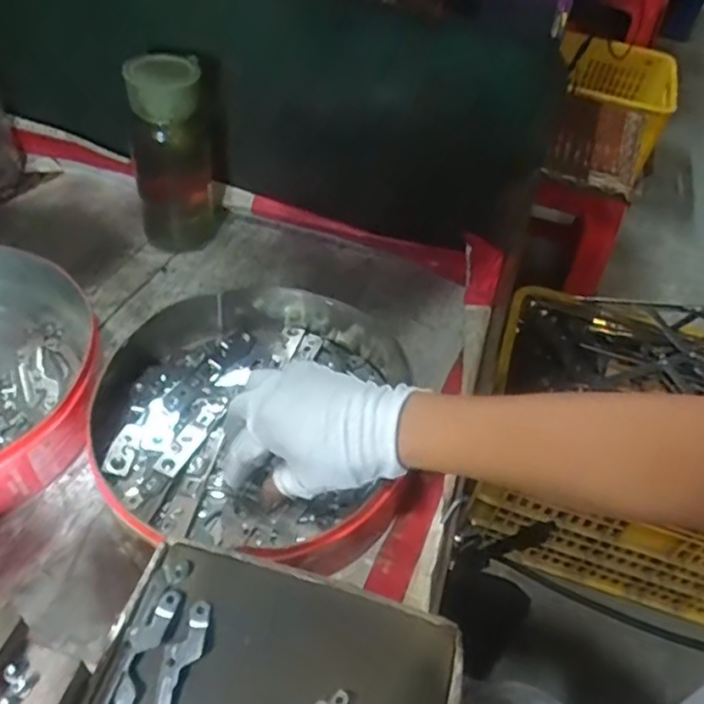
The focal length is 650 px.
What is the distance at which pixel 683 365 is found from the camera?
109.3 centimetres

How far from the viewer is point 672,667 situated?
112.0 cm

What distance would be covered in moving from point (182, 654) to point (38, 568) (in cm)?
15.7

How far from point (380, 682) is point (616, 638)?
95.7 cm

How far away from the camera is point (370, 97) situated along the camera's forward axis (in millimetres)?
590

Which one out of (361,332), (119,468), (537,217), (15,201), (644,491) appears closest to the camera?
(644,491)

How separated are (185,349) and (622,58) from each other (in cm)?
178.4

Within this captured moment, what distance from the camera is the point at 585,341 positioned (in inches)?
44.04

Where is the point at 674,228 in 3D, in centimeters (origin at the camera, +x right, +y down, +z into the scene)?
(100.6, -38.5, 202.3)

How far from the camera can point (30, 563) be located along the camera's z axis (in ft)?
1.480

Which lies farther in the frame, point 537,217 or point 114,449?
point 537,217

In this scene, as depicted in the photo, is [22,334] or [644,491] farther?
[22,334]

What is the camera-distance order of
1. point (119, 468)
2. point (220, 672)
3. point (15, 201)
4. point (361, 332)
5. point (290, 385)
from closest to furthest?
point (220, 672) → point (290, 385) → point (119, 468) → point (361, 332) → point (15, 201)

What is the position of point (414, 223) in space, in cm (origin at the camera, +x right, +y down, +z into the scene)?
(7.0, -14.4, 72.8)

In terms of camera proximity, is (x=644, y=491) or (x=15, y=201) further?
(x=15, y=201)

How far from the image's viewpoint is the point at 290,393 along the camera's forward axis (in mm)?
435

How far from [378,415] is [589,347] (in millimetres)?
796

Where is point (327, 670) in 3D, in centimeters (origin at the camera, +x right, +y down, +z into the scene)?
(-1.3, 17.4, 35.5)

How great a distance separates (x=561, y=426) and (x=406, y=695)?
17.8 cm

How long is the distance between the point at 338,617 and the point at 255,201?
461 millimetres

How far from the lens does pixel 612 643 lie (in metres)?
1.130

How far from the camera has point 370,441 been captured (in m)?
0.413

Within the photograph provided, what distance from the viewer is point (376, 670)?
354 mm
